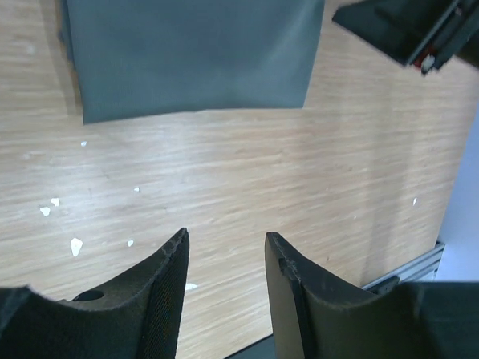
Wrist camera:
**Ignoring left-right and up-down, how far ahead of the fingers along the gripper's axis is the grey cloth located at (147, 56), in centimetres?**
About 16.0 centimeters along the axis.

**Right or left: which way to slide the gripper toward the grey cloth?**
Pretty sure it's left.

